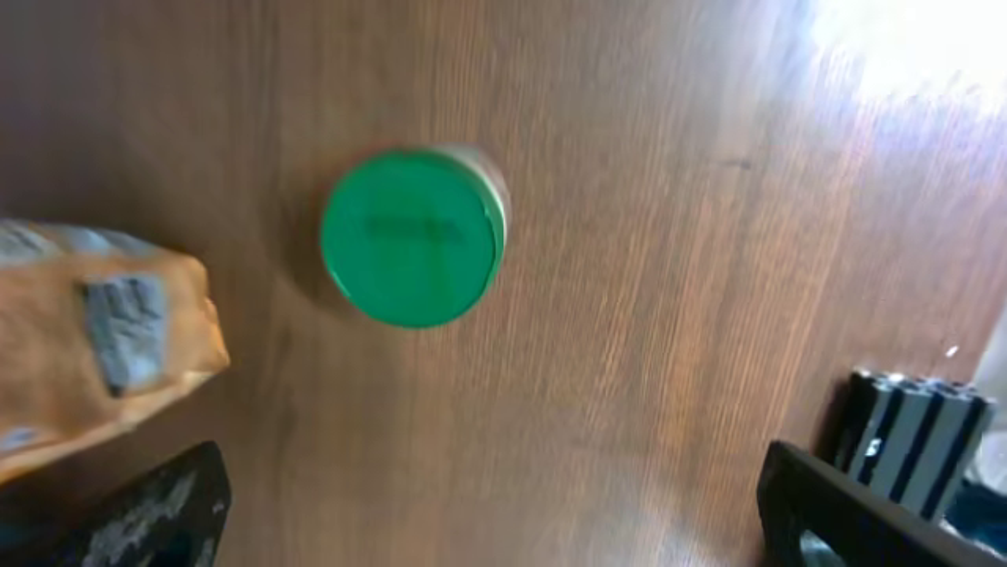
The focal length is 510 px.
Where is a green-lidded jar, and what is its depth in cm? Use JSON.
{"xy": [417, 210], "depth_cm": 18.4}
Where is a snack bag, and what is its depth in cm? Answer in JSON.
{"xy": [110, 329], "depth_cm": 23.2}
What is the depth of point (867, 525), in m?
0.067
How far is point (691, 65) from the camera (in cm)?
23.7
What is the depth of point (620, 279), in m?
0.272
